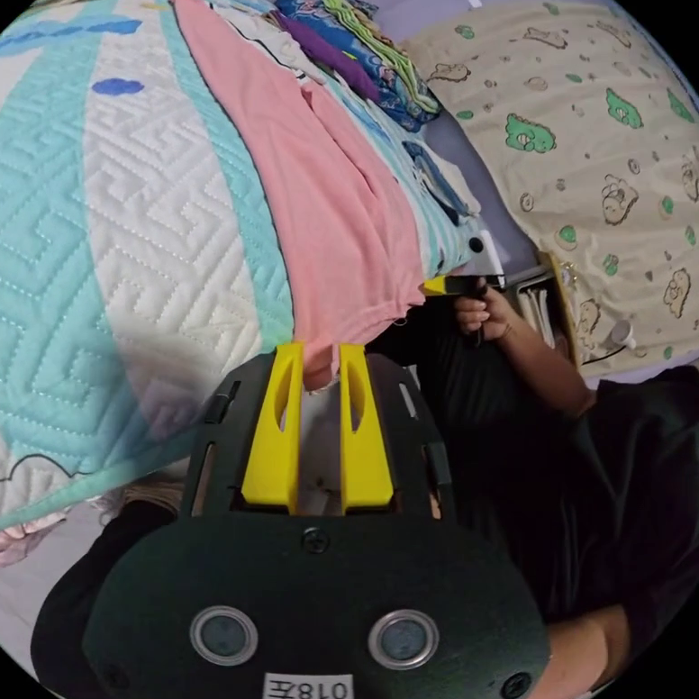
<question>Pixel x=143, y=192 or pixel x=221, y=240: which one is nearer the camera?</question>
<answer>Pixel x=143, y=192.</answer>
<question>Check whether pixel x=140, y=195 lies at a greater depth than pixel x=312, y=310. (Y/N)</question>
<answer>N.</answer>
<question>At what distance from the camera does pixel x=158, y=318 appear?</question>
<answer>11.3cm.</answer>
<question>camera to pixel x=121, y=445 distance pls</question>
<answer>9.7cm.</answer>
